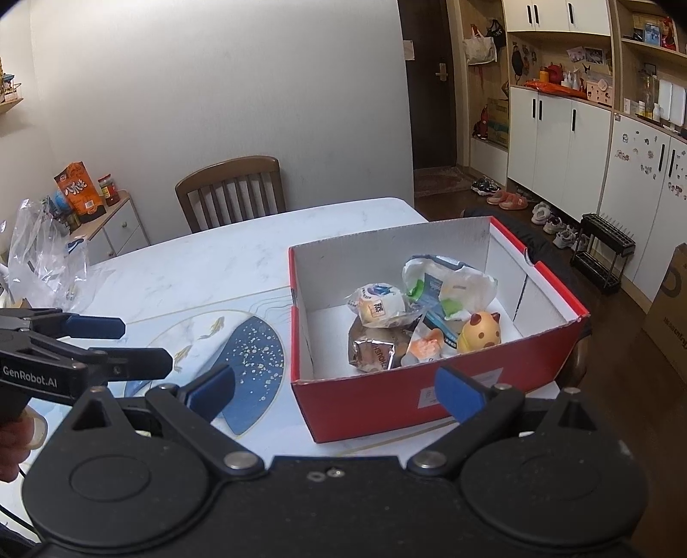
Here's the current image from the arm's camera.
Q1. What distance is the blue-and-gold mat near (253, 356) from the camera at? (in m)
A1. roughly 0.401 meters

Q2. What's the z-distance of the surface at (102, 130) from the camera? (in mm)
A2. roughly 963 millimeters

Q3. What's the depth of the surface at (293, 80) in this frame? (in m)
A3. roughly 1.055 meters

